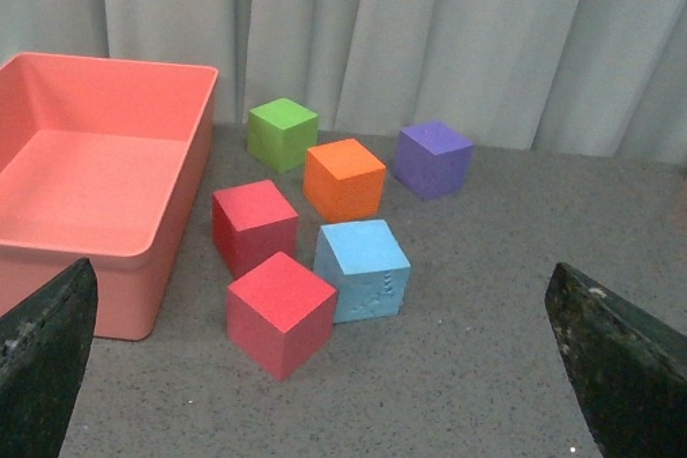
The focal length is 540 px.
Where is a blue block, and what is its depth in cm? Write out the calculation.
Pixel: (359, 257)
Endpoints: (355, 222), (369, 318)
Span in pixels = √((369 − 355)² + (318 − 222)²) = 97 px
Real span ≈ 8.2 cm
Distance = focal length × real span ÷ span in pixels = 540 × 8.2 ÷ 97 = 45.6 cm
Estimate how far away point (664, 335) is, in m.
0.078
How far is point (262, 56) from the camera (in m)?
0.673
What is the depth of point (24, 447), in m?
0.076
